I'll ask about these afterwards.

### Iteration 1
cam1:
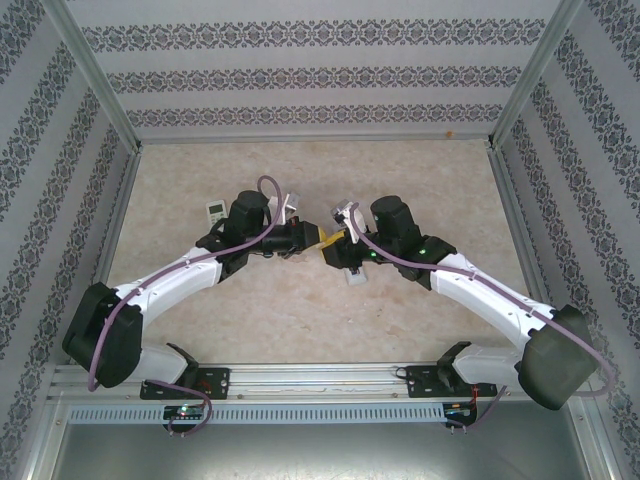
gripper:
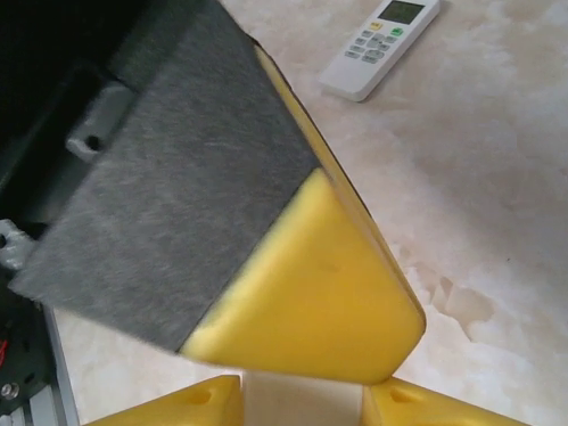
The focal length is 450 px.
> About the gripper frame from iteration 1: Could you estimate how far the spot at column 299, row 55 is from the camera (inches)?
18.7
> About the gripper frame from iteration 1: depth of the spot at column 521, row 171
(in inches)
12.1

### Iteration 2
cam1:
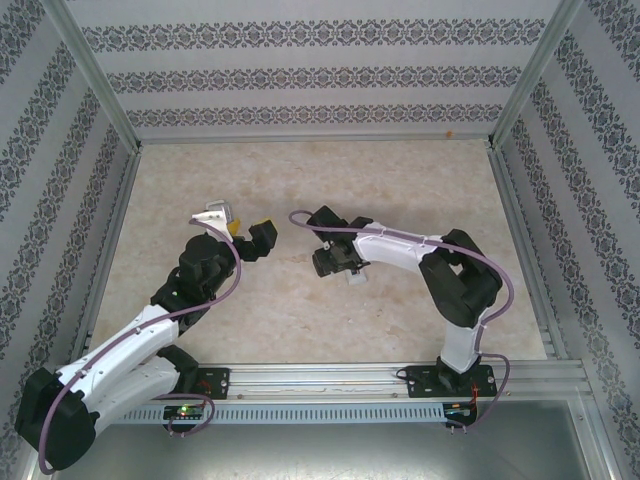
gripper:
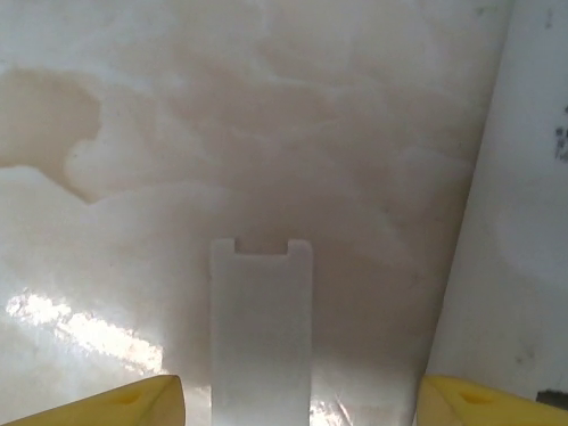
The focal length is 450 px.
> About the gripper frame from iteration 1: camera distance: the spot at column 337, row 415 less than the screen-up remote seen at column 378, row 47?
Yes
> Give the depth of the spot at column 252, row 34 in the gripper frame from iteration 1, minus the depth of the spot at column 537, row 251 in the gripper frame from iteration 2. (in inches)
17.4
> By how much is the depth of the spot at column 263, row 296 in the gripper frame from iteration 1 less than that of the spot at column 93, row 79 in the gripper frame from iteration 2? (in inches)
1.5
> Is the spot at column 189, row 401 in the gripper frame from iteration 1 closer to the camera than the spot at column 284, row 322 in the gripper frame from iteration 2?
Yes
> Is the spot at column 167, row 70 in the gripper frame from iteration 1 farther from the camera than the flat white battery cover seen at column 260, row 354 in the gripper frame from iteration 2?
No
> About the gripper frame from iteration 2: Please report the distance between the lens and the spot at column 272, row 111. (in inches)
4.1
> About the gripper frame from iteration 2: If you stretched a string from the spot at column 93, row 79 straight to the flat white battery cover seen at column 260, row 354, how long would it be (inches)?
3.0
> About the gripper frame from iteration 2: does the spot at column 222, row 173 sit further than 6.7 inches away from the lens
No
